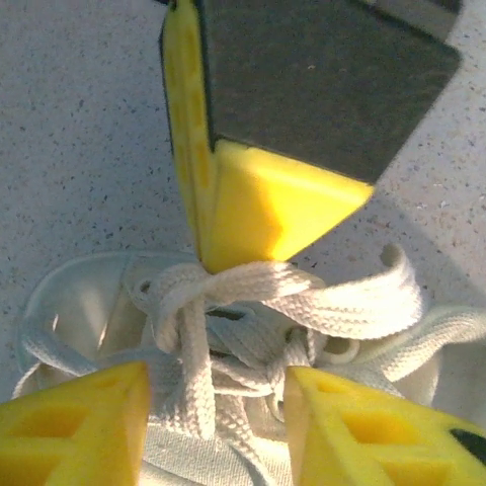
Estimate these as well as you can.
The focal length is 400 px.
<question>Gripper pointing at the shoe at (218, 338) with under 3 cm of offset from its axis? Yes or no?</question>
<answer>yes</answer>
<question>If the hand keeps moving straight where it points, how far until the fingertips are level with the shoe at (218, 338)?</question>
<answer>about 34 mm</answer>
